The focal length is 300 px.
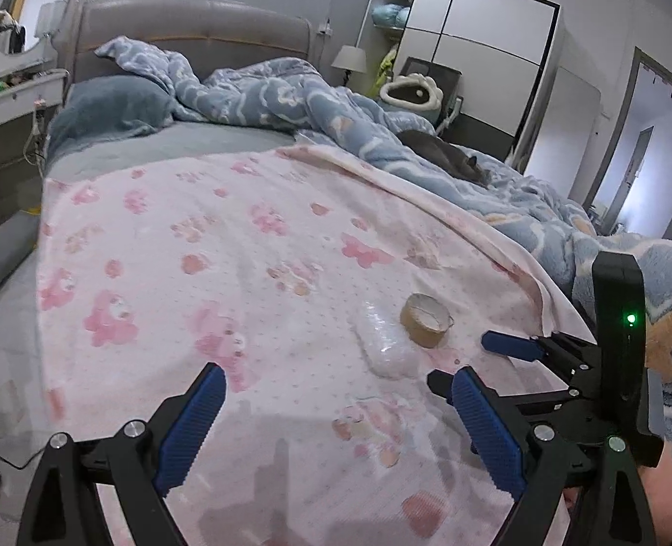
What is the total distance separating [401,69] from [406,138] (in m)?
1.56

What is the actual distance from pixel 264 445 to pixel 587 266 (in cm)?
33.8

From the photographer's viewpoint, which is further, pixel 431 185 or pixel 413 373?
pixel 431 185

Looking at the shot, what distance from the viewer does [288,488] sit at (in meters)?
0.14

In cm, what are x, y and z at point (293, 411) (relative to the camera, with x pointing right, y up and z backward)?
(-2.8, -8.8, -17.7)

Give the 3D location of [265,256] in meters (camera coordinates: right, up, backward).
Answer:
(-0.072, 0.017, -0.302)

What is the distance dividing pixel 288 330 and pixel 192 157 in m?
0.43

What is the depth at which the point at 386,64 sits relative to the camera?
2.07 meters

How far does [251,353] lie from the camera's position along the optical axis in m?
0.21

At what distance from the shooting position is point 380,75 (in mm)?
2166

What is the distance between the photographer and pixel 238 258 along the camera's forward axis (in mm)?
288

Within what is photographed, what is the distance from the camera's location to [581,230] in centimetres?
64.2

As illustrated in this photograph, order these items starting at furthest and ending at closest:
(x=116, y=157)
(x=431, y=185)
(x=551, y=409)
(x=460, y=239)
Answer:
(x=116, y=157) → (x=431, y=185) → (x=460, y=239) → (x=551, y=409)

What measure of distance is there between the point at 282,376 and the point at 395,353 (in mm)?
79

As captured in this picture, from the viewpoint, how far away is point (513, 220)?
342 millimetres

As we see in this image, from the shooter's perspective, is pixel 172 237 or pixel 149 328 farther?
pixel 172 237

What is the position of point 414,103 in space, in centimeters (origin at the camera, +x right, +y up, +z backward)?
(47.1, 103.1, -158.6)

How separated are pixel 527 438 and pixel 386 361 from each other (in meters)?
0.14

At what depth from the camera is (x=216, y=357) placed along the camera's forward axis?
19.5 centimetres

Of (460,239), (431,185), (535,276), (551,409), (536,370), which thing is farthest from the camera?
(431,185)

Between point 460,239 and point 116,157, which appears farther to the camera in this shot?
point 116,157

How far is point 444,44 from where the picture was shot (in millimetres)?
1620

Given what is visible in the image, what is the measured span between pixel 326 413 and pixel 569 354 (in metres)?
0.18
